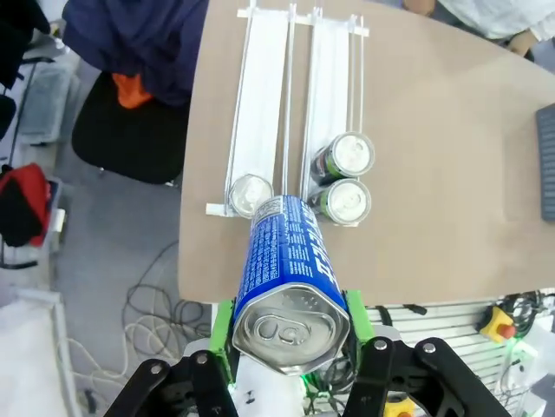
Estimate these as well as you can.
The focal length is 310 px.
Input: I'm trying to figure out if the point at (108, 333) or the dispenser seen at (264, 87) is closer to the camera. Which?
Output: the dispenser seen at (264, 87)
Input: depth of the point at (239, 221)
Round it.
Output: around 0.50 m
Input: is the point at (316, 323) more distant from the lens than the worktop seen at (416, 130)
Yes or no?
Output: no
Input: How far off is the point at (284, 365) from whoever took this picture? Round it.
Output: around 0.13 m
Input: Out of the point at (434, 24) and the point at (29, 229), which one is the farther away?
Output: the point at (29, 229)
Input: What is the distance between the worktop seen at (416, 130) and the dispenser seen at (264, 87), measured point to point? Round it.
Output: around 0.29 m
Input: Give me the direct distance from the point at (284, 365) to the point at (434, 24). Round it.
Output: around 0.72 m
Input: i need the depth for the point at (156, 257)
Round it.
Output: around 1.37 m
